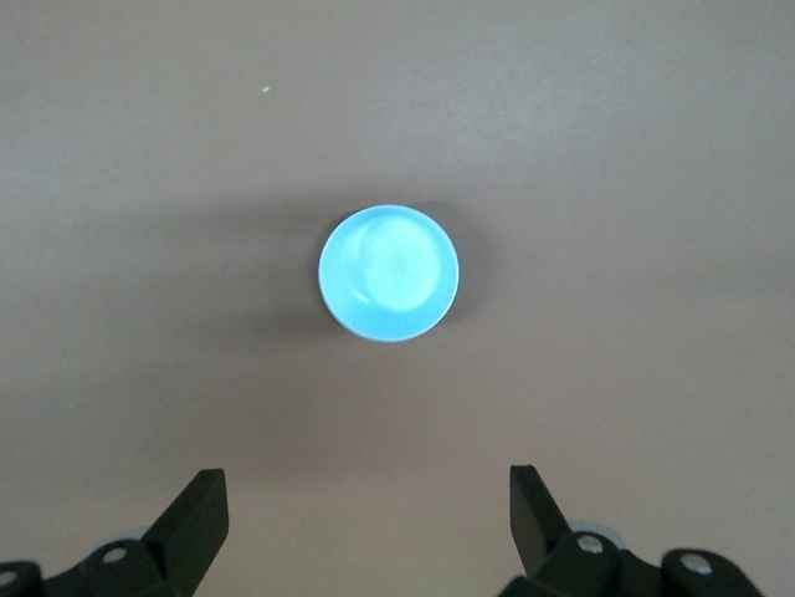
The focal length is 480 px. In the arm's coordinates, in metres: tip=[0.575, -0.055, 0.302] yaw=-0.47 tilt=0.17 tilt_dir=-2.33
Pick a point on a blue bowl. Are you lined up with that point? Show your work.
Blue bowl: pixel (388, 273)
Going straight down, the gripper lands at: (401, 274)
Gap right in the picture ≈ -0.012 m
Gap up in the picture ≈ 0.002 m
Picture right, in the arm's axes = (cos(yaw), sin(yaw)) = (cos(-0.47), sin(-0.47)) = (0.892, -0.453)
Picture up, in the arm's axes = (-sin(yaw), cos(yaw)) = (0.453, 0.892)
Move = gap right × picture right + gap up × picture up = -0.012 × (0.892, -0.453) + 0.002 × (0.453, 0.892) = (-0.010, 0.007) m
New position = tip + move = (0.575, -0.055) + (-0.010, 0.007) = (0.565, -0.048) m
Length of the move = √((-0.010)² + 0.007²) = 0.012 m
Lined up (within 0.02 m)? 0.012 < 0.02, so yes
